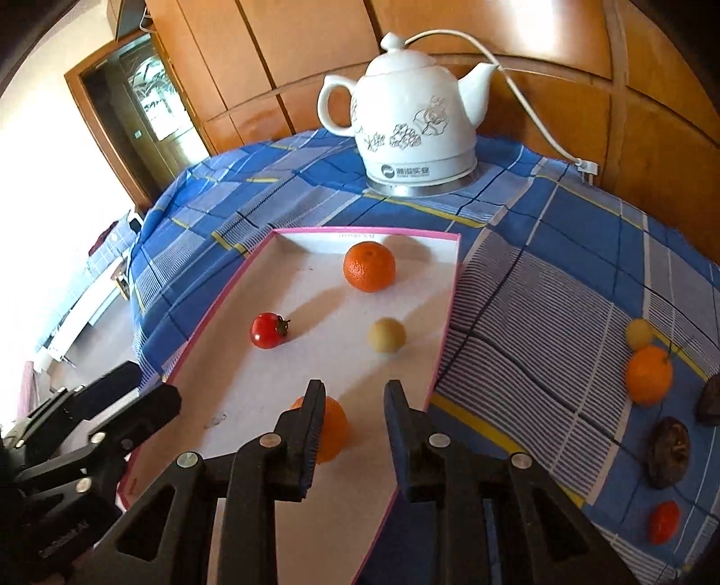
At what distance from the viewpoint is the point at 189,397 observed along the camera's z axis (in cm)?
19.6

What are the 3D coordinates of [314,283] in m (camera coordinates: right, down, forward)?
(-0.036, -0.027, 0.243)

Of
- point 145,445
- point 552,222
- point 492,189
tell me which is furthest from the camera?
point 492,189

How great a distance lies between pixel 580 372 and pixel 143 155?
4.547 meters

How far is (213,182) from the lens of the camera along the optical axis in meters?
0.602

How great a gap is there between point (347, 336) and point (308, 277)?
0.264 ft

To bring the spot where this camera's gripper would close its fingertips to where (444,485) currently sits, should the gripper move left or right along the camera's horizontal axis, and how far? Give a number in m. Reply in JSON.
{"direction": "right", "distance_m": 0.023}

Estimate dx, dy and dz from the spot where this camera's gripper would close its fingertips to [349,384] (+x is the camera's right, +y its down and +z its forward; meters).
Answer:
(-0.004, 0.009, 0.045)

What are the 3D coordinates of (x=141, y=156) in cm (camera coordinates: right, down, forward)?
(-298.6, -221.2, 253.9)

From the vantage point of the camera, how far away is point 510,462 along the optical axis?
2.55 inches

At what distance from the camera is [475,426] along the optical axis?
132 millimetres

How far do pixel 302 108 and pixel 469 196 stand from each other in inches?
22.06

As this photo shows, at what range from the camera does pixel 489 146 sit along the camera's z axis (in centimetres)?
33.1

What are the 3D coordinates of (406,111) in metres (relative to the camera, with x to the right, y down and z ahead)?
(0.052, -0.201, 0.217)

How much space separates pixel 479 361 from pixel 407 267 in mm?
100

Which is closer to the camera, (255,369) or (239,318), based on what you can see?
(255,369)

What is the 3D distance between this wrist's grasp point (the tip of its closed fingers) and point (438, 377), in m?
0.059

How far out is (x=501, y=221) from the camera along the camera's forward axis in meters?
0.226

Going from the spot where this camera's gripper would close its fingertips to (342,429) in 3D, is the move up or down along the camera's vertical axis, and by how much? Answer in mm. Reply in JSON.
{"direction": "down", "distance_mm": 24}

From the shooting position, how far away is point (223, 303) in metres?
0.228

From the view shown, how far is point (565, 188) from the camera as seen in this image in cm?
24.0

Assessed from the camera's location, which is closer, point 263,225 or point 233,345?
point 233,345

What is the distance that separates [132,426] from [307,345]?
0.451ft

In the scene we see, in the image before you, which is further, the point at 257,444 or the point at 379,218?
the point at 379,218

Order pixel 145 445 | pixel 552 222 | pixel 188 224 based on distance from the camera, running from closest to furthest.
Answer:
pixel 145 445
pixel 552 222
pixel 188 224

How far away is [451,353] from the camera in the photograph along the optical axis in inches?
6.56

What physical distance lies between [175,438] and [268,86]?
0.825 meters
